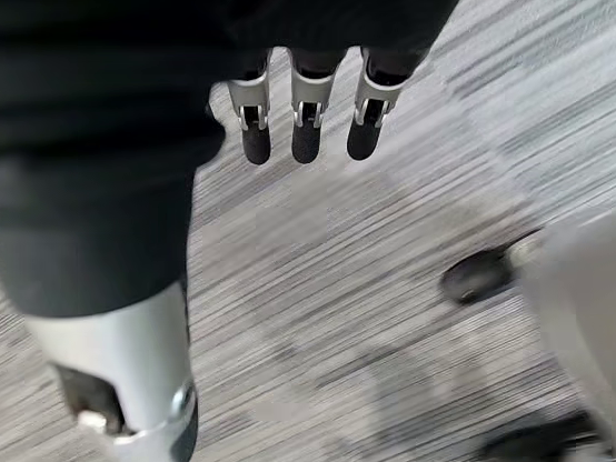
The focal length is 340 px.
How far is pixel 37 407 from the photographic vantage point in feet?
2.163

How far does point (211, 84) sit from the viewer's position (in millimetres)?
60

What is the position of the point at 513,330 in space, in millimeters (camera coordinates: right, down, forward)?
(296, 145, 508)

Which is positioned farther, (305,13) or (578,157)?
(578,157)

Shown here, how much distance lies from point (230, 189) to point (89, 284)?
51.0 centimetres

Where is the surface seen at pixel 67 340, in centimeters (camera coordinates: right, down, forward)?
(-4.9, 2.2, 6.4)

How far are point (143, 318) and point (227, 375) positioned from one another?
56.0 cm

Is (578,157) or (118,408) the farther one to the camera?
(578,157)

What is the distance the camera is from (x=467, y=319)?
1.681 feet

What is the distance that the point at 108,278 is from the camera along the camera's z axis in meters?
0.061

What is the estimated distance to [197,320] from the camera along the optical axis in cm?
58.1

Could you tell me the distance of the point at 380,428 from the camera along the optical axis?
0.545 meters

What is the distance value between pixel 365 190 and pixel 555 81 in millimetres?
300

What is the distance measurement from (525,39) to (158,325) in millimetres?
636

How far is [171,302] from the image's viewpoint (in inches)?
2.90

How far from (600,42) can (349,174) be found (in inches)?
15.26

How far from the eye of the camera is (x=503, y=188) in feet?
1.698

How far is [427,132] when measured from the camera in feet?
1.734

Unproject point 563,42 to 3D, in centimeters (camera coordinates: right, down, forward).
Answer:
(36.2, -26.8, 50.7)

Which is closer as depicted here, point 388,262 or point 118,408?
point 118,408
